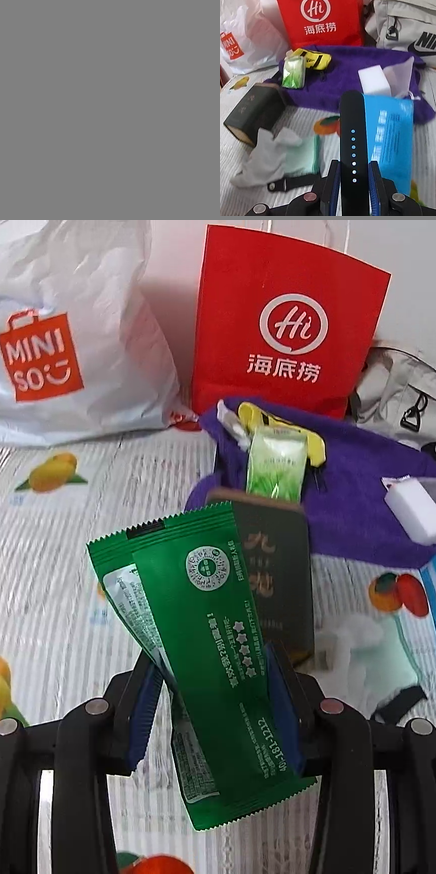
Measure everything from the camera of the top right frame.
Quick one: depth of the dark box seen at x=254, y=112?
282mm
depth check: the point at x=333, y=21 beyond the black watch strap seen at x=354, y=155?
yep
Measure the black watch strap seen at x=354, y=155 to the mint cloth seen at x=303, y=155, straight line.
169mm
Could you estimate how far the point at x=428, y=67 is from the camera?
372mm
